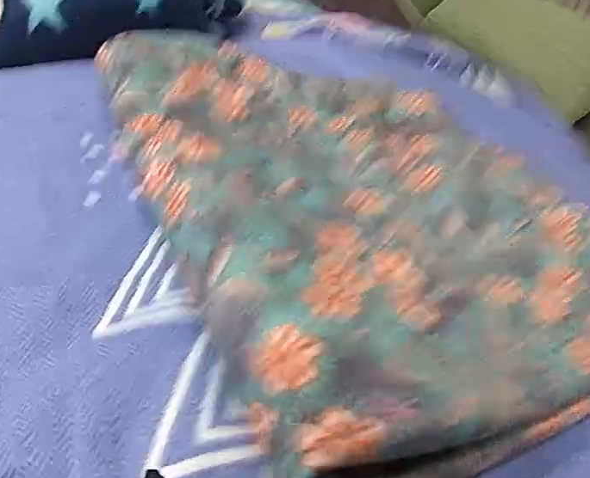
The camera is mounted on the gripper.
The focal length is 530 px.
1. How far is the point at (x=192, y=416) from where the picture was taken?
around 14.5 centimeters
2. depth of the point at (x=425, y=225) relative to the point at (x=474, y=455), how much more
around 8.0 centimeters
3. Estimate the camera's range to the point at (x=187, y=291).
around 18.2 centimeters
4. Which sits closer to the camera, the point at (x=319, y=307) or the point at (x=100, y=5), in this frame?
the point at (x=319, y=307)
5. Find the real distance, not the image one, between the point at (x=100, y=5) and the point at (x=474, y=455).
around 40.6 centimeters
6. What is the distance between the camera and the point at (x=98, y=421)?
around 13.5 centimeters
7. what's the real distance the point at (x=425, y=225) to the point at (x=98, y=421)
around 15.2 centimeters
